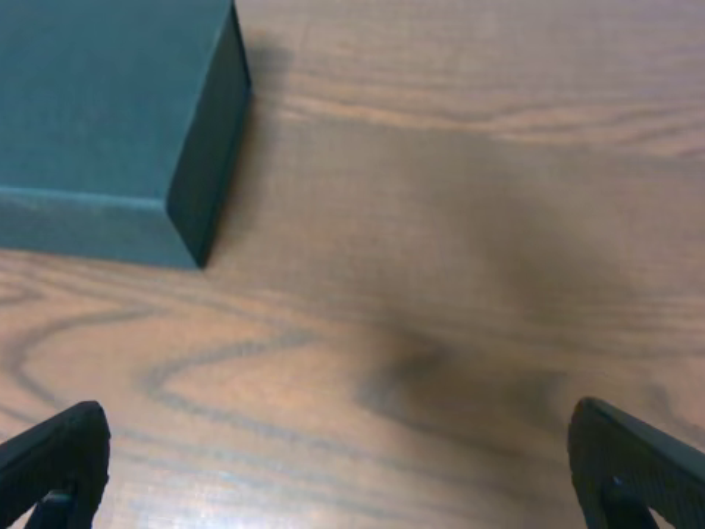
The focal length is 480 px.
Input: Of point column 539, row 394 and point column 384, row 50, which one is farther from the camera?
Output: Point column 384, row 50 lies farther out.
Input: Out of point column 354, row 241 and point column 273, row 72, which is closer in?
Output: Point column 354, row 241 is closest.
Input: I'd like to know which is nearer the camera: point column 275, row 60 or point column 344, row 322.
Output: Going with point column 344, row 322.
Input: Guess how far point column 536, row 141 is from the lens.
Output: Approximately 380 mm.
